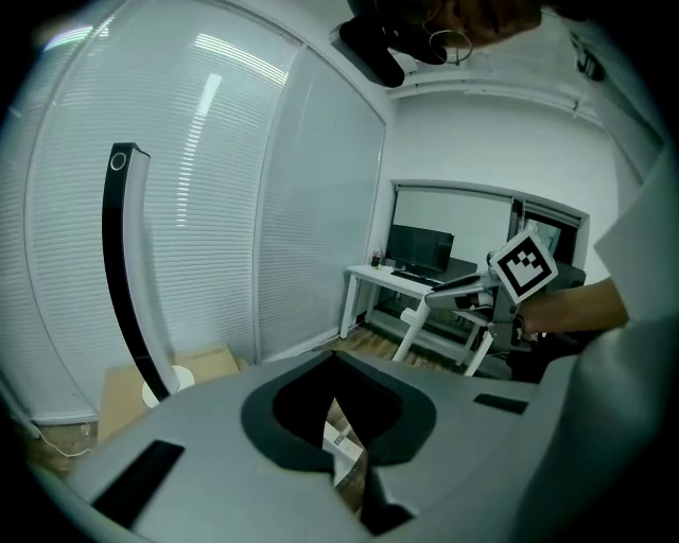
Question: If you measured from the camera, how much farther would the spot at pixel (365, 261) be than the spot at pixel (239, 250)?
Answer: 0.98 meters

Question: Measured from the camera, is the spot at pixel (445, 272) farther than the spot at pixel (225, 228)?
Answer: Yes

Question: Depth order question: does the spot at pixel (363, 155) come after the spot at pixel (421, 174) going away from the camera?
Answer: No

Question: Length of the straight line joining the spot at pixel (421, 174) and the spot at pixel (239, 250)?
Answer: 1.86 meters

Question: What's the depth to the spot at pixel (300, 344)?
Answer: 1.30 meters

